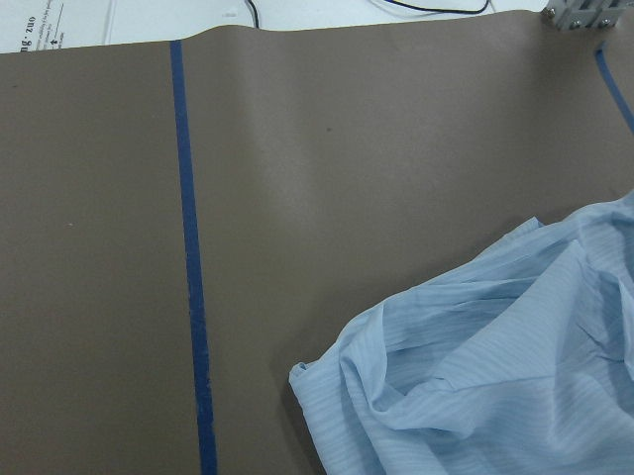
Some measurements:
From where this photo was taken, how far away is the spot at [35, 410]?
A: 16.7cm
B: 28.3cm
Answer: B
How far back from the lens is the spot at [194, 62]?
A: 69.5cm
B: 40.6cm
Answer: B
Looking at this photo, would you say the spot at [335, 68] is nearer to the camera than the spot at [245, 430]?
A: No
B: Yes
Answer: A
